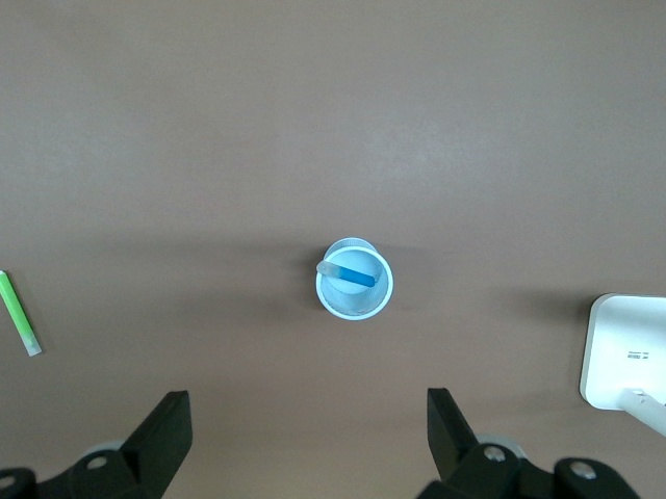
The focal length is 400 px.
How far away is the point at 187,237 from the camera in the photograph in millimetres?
564

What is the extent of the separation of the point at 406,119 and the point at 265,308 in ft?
1.067

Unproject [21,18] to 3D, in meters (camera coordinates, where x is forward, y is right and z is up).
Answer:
(0.525, -0.411, 0.305)

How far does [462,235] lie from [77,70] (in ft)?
1.857

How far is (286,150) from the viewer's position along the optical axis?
1.786ft

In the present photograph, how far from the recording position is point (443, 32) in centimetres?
51.8

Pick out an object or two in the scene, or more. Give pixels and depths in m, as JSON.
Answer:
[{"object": "blue marker", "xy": [353, 276], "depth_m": 0.535}]

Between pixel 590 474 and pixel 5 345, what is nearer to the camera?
pixel 590 474

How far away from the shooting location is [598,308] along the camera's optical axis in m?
0.556

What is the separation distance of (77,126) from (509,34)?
0.588 meters

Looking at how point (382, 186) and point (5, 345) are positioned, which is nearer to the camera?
point (382, 186)

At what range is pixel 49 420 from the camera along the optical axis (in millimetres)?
610

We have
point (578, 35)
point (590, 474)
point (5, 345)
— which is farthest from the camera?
point (5, 345)

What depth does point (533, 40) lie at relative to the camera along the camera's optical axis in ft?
1.694

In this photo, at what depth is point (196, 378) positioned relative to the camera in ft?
1.953

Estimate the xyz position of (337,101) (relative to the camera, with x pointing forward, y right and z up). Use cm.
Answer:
(53.3, 0.3, 19.9)

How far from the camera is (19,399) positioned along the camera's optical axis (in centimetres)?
60.6

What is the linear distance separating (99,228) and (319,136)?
336 mm
